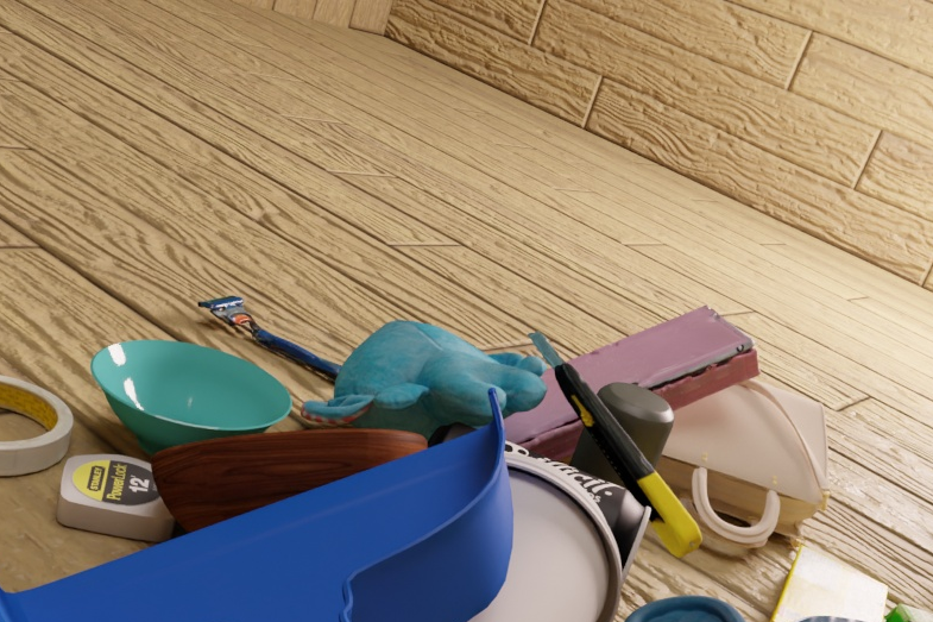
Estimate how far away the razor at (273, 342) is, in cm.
89.1
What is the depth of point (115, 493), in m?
0.611
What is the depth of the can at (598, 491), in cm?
70.2
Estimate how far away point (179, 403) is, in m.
0.676
